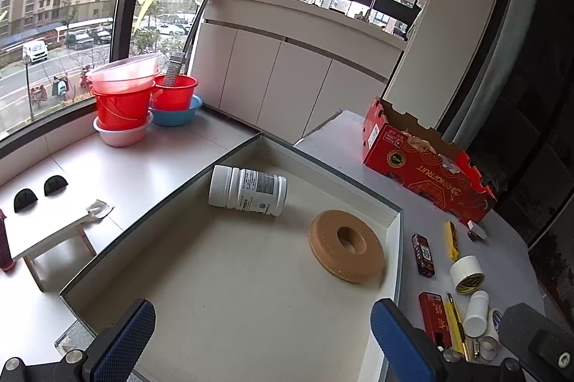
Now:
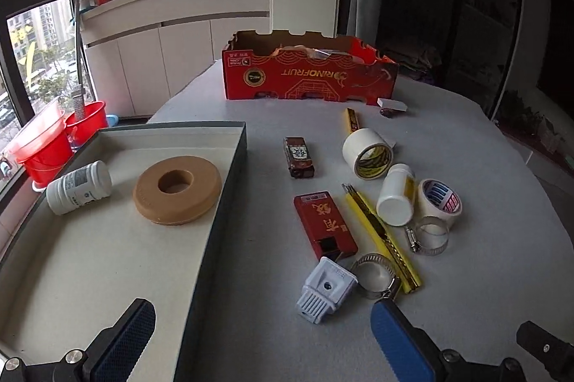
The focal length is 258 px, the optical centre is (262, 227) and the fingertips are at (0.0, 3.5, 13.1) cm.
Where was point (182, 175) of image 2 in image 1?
[352, 235]
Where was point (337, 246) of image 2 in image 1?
[442, 340]
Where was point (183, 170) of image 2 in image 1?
[356, 231]
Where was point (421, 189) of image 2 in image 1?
[491, 316]
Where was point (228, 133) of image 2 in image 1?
[385, 211]
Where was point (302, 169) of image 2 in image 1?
[428, 270]
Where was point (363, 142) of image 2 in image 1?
[471, 267]
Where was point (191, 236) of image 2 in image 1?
[357, 298]
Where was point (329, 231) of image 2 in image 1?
[440, 328]
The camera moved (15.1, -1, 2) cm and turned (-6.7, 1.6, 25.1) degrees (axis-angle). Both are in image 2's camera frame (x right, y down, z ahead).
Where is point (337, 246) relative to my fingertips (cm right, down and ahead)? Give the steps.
Match in image 1: (442, 340)
Lens distortion: too large to triangulate
Estimated depth ≈ 19.3 cm
Right of the camera ≈ 5.8 cm
Down from the camera ≈ 1.4 cm
From the fingertips = (right, down, depth) − fingertips = (5.8, 1.4, 19.3) − (0.0, 3.5, 13.1) = (5.8, -2.1, 6.2) cm
Between the fingers? no
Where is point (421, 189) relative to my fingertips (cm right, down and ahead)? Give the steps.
Match in image 1: (491, 316)
Lens distortion: too large to triangulate
Estimated depth ≈ 20.6 cm
Right of the camera ≈ 14.9 cm
Down from the camera ≈ -3.5 cm
From the fingertips = (right, down, depth) − fingertips = (14.9, -3.5, 20.6) − (0.0, 3.5, 13.1) = (14.9, -7.0, 7.5) cm
Between the fingers? no
